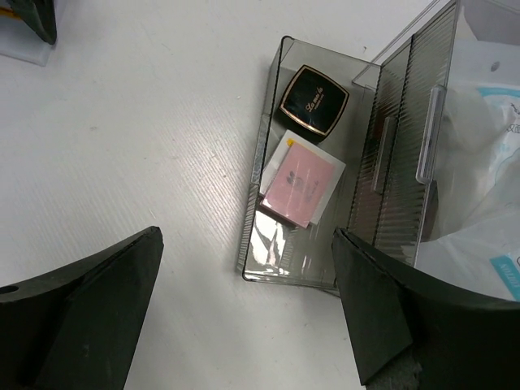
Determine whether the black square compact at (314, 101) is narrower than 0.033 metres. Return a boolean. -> False
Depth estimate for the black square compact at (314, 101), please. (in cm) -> 34.3
